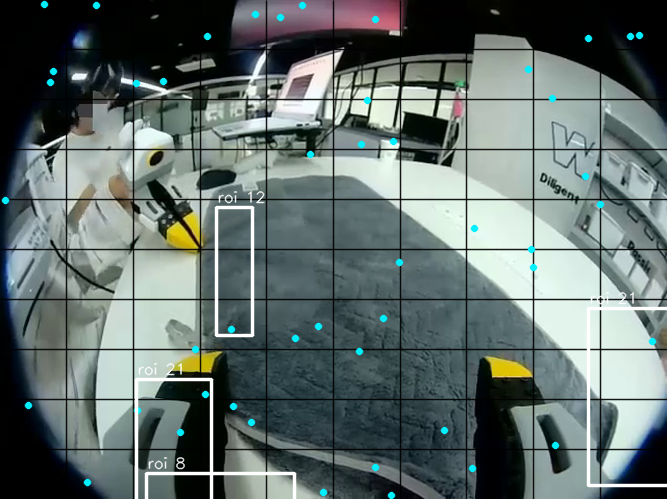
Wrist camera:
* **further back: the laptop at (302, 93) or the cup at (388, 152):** cup
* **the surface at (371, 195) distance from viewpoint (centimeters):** 43
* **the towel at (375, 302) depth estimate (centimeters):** 21
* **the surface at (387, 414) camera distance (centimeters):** 12
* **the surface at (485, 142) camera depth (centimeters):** 196
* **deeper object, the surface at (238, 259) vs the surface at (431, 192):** surface at (431, 192)
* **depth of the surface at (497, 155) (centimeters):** 190
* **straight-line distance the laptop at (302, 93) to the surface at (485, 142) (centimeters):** 244
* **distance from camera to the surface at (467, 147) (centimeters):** 214
